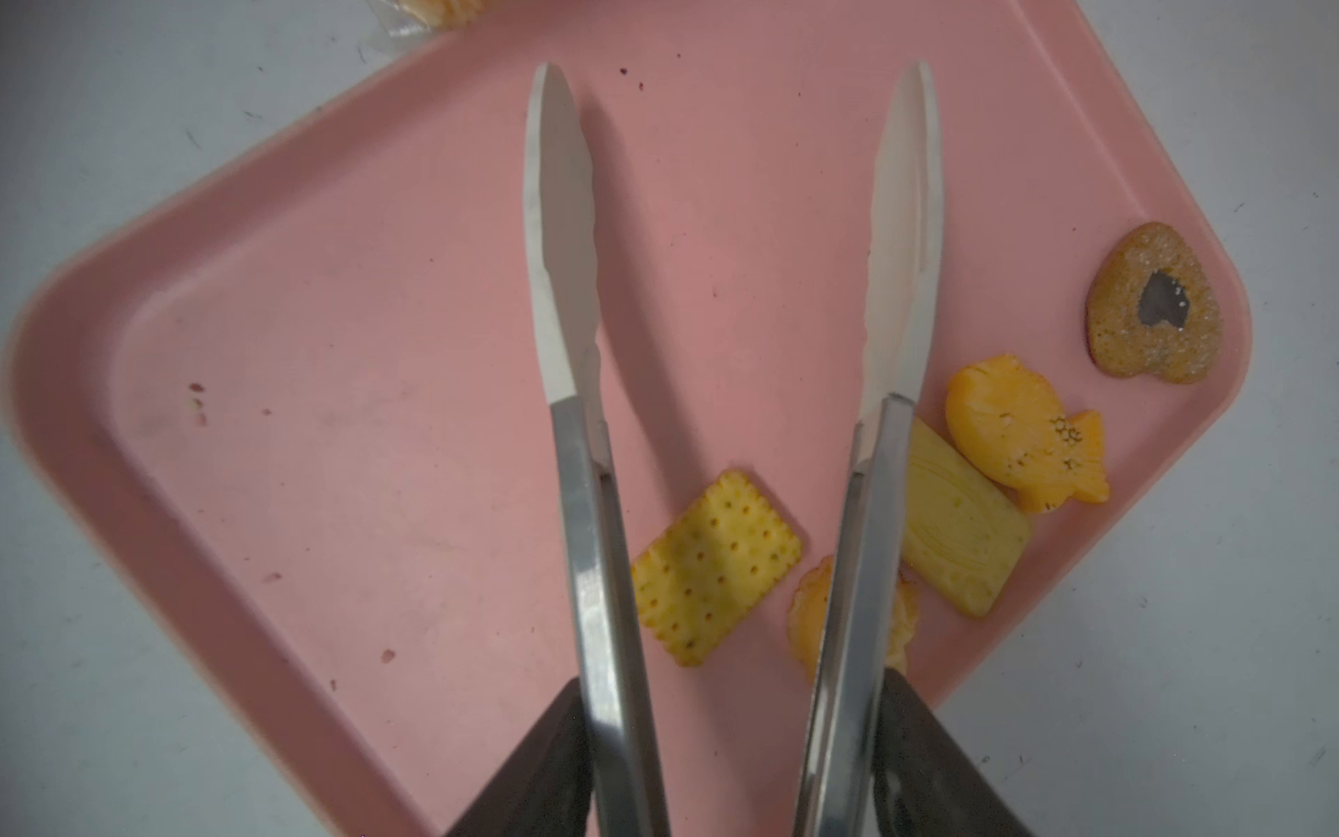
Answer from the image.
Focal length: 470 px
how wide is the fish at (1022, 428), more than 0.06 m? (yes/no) no
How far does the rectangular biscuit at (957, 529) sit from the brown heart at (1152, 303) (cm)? 14.1 cm
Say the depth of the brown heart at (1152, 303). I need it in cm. 20.8 cm
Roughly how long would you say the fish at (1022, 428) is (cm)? 7.6 cm
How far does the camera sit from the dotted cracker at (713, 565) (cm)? 16.7 cm
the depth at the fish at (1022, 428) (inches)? 7.1 in
